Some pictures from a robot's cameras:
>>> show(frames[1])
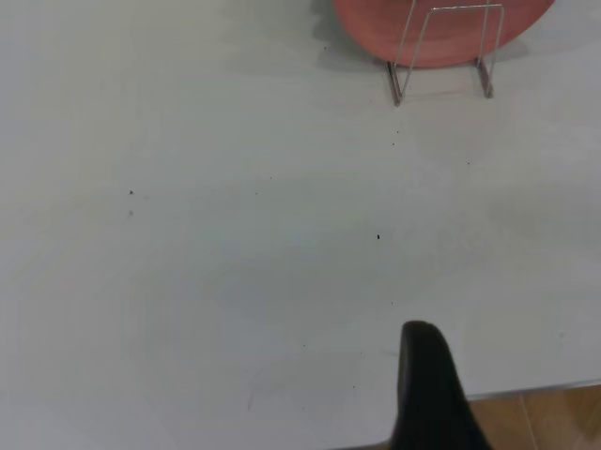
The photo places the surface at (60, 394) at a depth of 0.42 meters.
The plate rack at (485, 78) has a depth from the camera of 0.54 meters.
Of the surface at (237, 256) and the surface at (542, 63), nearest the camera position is the surface at (237, 256).
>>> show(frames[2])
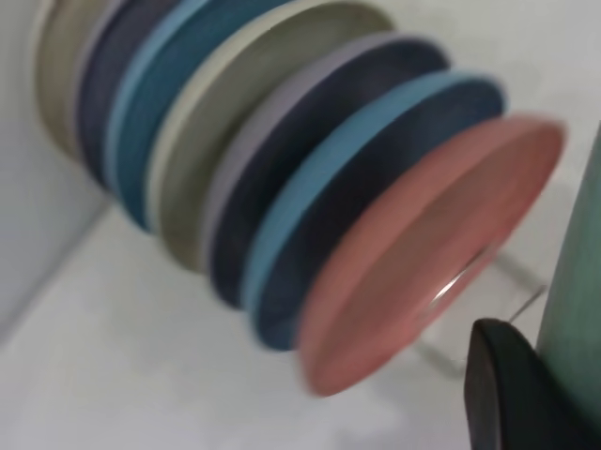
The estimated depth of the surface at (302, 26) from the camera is 0.27 meters.
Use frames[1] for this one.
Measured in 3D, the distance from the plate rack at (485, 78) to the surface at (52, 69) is 0.41 meters.
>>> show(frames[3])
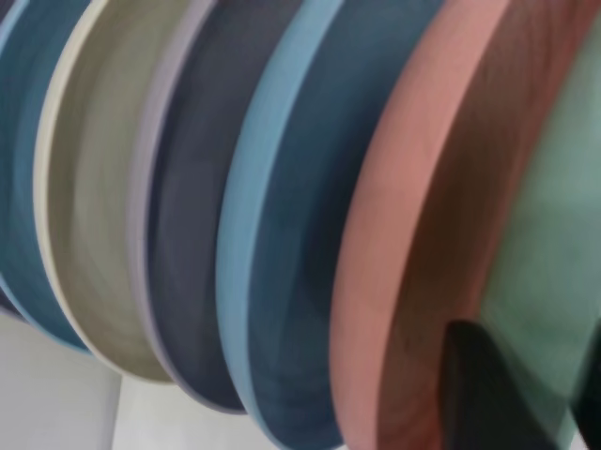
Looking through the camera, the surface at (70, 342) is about 0.22 meters away.
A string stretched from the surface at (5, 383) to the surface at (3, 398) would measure 0.01 meters.
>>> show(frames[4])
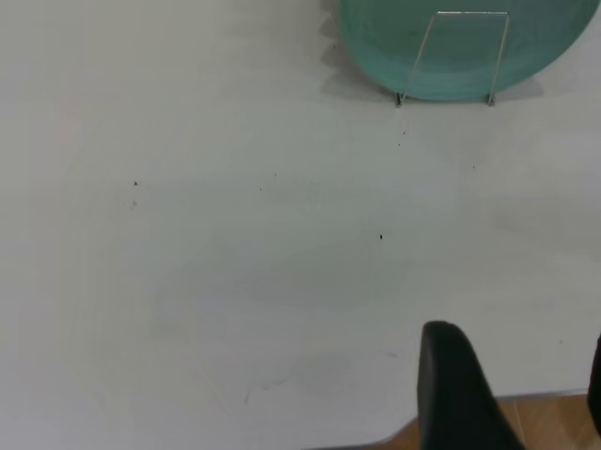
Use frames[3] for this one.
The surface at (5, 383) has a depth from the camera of 0.42 meters.
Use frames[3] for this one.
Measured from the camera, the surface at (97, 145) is 0.17 meters away.
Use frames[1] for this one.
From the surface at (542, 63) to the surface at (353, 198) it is 0.23 meters.
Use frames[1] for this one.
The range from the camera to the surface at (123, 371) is 0.43 meters.
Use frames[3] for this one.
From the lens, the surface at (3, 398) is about 0.42 meters away.
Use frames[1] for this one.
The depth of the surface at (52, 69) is 0.56 meters.
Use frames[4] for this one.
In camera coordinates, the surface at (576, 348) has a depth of 0.12 meters.
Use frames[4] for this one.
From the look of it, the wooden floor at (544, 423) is 0.40 meters from the camera.
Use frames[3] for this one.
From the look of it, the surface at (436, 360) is 0.13 meters from the camera.
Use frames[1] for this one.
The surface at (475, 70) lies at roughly 0.54 meters from the camera.
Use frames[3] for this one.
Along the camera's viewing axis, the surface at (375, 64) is 0.14 meters out.
